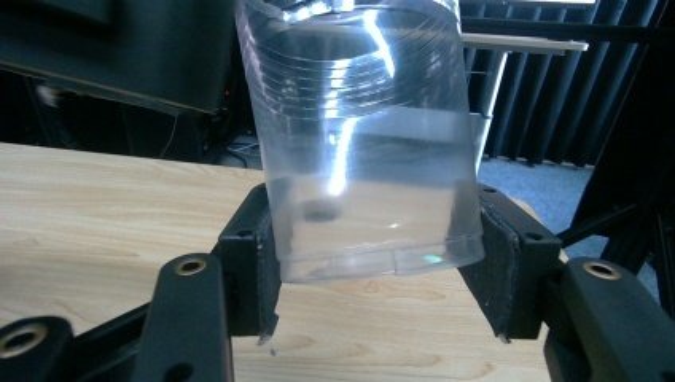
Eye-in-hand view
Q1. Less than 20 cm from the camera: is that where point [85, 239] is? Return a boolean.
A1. False

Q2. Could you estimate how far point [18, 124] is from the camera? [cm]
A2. 125.9 cm.

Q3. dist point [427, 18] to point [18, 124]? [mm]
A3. 1688 mm.

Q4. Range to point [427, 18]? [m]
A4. 0.073 m.

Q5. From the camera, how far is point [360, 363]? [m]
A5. 0.220 m.

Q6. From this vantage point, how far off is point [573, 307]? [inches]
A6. 2.4 in.

